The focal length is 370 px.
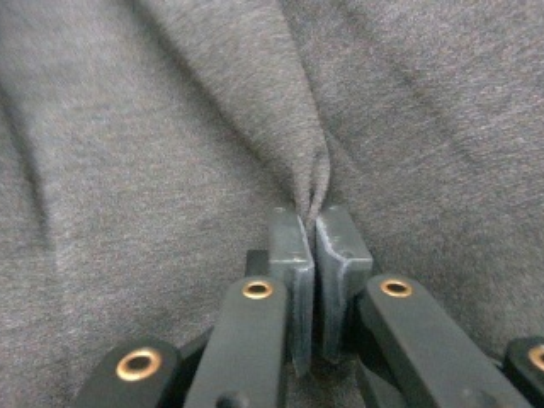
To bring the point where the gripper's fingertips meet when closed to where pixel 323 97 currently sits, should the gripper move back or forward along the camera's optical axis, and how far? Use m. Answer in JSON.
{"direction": "forward", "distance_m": 0.041}

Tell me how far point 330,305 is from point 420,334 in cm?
2.7

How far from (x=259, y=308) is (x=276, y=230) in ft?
0.099

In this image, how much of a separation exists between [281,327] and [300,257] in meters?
0.023

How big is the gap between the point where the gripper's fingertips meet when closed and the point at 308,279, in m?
0.035

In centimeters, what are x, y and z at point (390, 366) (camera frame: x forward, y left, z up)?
(6.0, -1.9, -2.7)

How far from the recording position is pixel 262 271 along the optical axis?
8.8cm

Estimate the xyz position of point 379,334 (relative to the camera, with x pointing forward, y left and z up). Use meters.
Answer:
(0.064, -0.019, -0.023)

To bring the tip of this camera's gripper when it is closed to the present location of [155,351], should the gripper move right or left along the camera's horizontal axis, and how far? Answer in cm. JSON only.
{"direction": "left", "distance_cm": 2.9}

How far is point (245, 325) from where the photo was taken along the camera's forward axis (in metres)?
0.062

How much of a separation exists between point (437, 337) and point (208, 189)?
0.091 m

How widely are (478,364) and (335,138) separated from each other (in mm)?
108

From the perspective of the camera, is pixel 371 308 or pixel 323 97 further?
pixel 323 97

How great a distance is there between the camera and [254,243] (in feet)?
0.410

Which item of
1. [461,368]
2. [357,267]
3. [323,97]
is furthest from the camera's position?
[323,97]

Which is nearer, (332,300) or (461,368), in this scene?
(461,368)

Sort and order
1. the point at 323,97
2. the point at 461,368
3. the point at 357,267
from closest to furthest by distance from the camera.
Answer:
the point at 461,368, the point at 357,267, the point at 323,97

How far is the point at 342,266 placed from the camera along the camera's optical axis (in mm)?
78

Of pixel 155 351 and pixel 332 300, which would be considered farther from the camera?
pixel 332 300

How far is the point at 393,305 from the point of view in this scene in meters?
0.066

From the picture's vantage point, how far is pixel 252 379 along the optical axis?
1.98 inches

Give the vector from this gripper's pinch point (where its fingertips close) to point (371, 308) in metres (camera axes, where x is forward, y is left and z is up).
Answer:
(-0.045, -0.008, -0.012)

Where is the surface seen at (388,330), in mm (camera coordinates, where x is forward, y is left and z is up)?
(61, -19, -21)

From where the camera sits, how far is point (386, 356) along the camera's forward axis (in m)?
0.062

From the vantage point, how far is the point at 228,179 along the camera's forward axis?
13.3cm

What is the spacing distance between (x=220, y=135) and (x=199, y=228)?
39 mm

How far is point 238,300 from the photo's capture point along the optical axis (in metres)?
0.069
